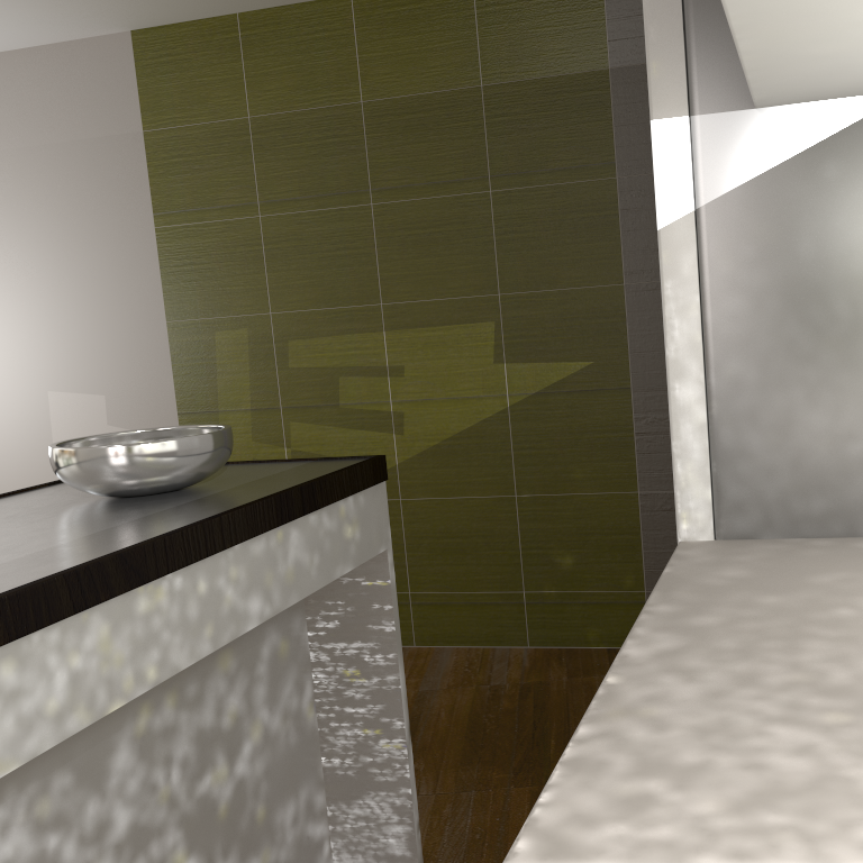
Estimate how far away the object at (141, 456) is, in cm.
183.7
